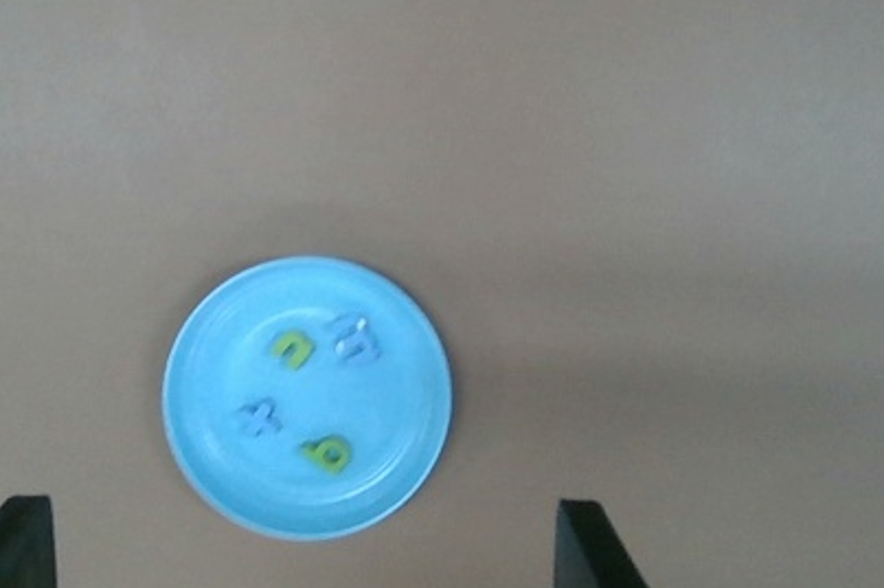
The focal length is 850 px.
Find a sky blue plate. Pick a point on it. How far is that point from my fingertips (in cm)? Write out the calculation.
Where the fingertips would meet: pixel (304, 548), depth ≈ 16.4 cm
Sky blue plate: pixel (395, 404), depth ≈ 61.3 cm
Forward = object depth - fingertip depth = 61.3 - 16.4 = 44.9 cm
Right of the fingertips ≈ 3.8 cm
Down from the fingertips ≈ 6.6 cm
Total distance = √(forward² + right² + down²) = √(44.9² + 3.8² + 6.6²) = 45.5 cm
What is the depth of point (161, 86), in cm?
60.3
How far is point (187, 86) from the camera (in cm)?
60.4
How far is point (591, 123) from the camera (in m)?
0.61
